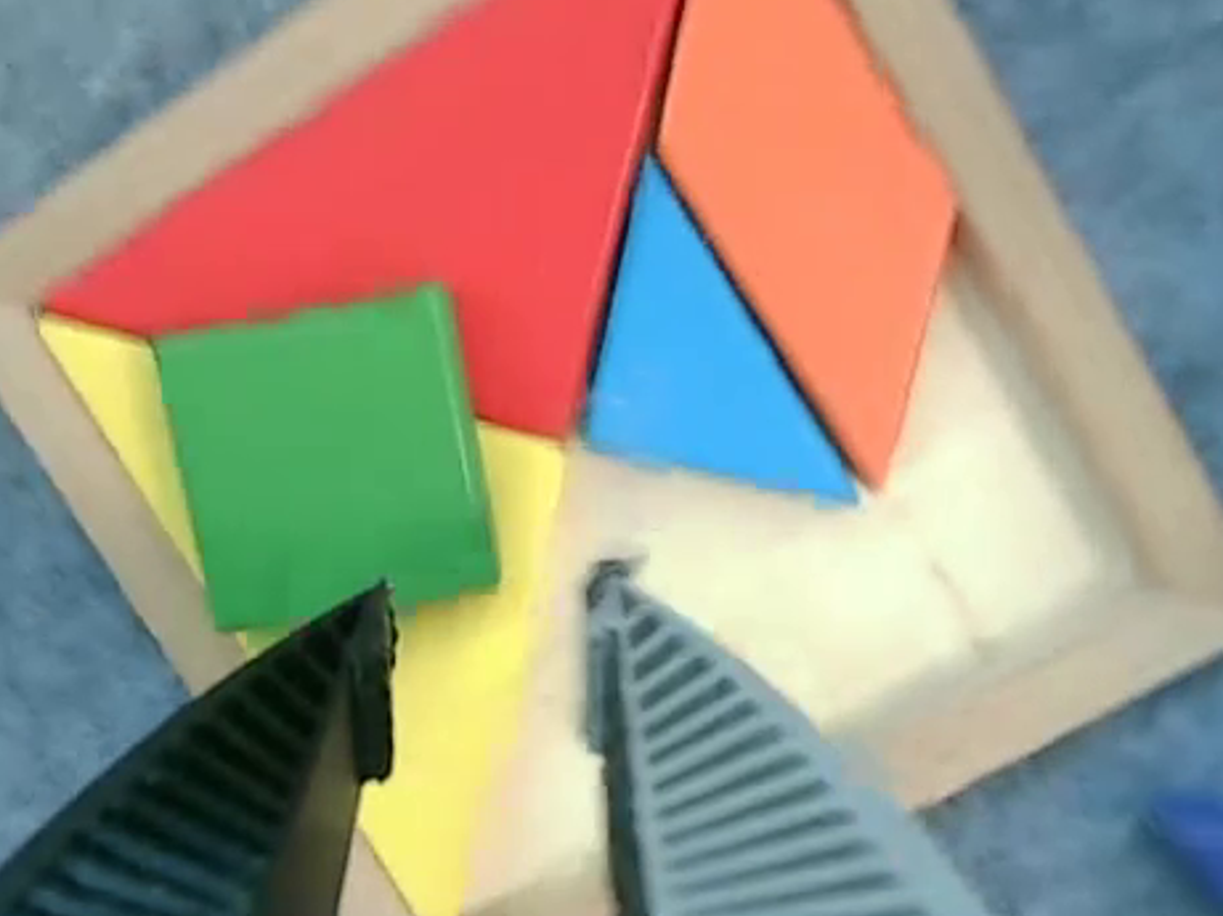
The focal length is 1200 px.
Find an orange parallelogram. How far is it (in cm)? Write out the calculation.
Location: (802, 205)
Opposite edges: (701, 225), (897, 107)
Apparent span = √((897 - 701)² + (225 - 107)²) = 229 px
Physical span ≈ 2.4 cm
Depth = focal length · physical span / apparent span = 1200 · 2.4 / 229 = 12.6 cm
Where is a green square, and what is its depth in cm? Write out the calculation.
Location: (330, 455)
Opposite edges: (185, 494), (478, 434)
Apparent span = √((478 - 185)² + (494 - 434)²) = 299 px
Physical span ≈ 3.5 cm
Depth = focal length · physical span / apparent span = 1200 · 3.5 / 299 = 14.0 cm
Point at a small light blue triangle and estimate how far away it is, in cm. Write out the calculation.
Location: (701, 381)
Opposite edges: (586, 429), (757, 323)
Apparent span = √((757 - 586)² + (429 - 323)²) = 201 px
Physical span ≈ 2.3 cm
Depth = focal length · physical span / apparent span = 1200 · 2.3 / 201 = 13.7 cm
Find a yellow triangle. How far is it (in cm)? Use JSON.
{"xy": [476, 742], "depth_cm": 14.9}
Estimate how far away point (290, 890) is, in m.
0.093
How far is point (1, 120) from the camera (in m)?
0.152
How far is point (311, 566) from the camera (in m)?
0.140
